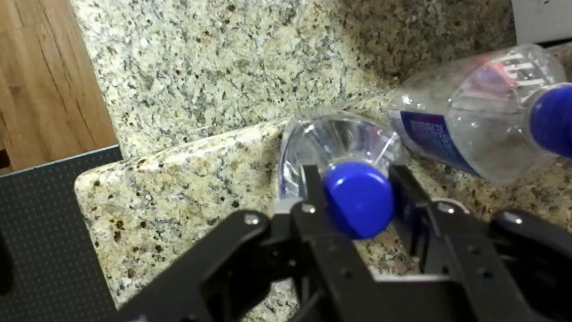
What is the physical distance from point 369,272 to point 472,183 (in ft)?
0.913

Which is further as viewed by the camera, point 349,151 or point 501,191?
point 501,191

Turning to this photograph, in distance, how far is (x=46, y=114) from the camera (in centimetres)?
119.8

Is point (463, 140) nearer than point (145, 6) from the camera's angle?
Yes

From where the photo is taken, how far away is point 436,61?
427 millimetres

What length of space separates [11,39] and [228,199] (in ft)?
3.925

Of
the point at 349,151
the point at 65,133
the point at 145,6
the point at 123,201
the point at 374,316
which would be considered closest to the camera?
the point at 374,316

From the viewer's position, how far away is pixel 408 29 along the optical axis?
42.1cm

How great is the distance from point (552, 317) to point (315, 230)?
0.072m

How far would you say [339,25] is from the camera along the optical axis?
1.374ft

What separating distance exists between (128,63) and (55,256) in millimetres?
1096

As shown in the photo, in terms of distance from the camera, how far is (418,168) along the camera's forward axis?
1.079 feet

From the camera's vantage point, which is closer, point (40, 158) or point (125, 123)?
point (125, 123)

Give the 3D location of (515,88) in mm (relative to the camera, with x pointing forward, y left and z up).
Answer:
(178, -105, 33)

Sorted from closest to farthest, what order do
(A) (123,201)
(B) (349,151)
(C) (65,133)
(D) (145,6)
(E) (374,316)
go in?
(E) (374,316) → (B) (349,151) → (A) (123,201) → (D) (145,6) → (C) (65,133)

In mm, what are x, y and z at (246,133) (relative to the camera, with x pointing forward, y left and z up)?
(327, 33, 24)

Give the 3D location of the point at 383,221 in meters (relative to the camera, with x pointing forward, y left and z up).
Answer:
(0.153, -0.038, -0.024)

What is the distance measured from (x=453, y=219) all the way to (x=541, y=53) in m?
0.118

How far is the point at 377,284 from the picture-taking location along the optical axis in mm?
95

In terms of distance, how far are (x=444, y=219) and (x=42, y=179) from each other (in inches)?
53.74

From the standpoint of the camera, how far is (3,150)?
4.003 feet

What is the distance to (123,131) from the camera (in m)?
0.433

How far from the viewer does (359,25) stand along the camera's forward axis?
41.9 cm
